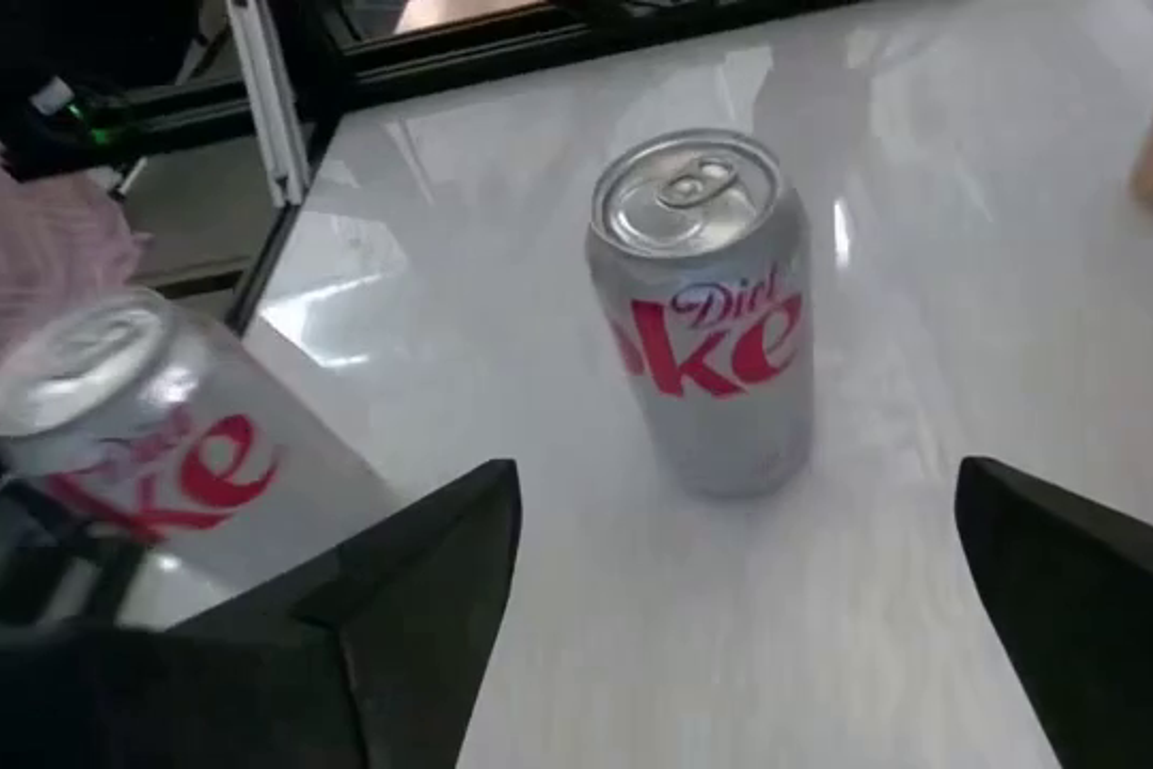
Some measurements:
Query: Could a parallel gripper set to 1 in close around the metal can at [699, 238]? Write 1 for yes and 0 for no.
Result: 0
